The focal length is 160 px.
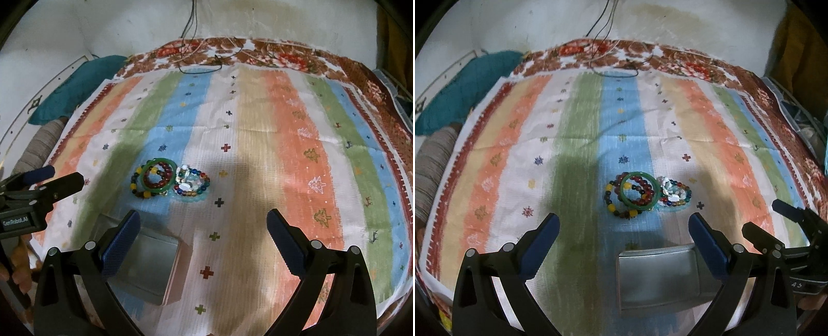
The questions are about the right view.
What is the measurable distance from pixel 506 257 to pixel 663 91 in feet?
1.924

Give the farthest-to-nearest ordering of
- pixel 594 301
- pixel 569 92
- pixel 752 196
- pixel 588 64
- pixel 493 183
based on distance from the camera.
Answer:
pixel 588 64, pixel 569 92, pixel 752 196, pixel 493 183, pixel 594 301

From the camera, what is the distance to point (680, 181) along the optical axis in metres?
0.311

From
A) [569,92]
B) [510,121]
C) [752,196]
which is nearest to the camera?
[752,196]

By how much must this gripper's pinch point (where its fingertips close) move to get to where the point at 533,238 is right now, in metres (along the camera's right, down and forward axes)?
(-0.052, 0.005, -0.055)

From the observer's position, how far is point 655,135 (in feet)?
1.232

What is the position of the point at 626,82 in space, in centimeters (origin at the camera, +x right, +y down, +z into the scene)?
(0.8, -32.4, 51.8)

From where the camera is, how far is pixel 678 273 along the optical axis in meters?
0.209

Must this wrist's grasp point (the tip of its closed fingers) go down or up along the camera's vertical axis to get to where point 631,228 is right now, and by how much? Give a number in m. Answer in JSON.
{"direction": "down", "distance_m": 0.062}

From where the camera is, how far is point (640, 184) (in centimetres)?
30.4

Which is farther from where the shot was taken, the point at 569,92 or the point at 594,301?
the point at 569,92

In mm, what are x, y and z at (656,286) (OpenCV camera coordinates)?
(51, 181, 198)

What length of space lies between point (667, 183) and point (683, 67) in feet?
2.274

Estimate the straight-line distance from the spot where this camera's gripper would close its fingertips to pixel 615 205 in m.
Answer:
0.148

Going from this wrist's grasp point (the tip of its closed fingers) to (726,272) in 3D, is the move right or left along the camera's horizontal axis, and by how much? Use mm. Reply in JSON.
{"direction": "right", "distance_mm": 50}

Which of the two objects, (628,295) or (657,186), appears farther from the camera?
(657,186)

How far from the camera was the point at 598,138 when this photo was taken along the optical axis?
1.176ft

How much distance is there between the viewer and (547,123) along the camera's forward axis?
1.228 feet

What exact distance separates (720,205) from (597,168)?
0.270 metres

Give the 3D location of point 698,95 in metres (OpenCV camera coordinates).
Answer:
(0.294, -0.299, 0.532)

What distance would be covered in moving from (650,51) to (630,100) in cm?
48.1

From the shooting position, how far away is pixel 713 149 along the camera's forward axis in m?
0.370

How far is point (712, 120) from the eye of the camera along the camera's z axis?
1.473 ft

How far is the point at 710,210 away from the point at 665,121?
0.253 metres

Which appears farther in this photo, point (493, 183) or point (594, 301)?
point (493, 183)

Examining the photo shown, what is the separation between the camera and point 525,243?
2.76 inches

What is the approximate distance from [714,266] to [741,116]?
0.698 meters
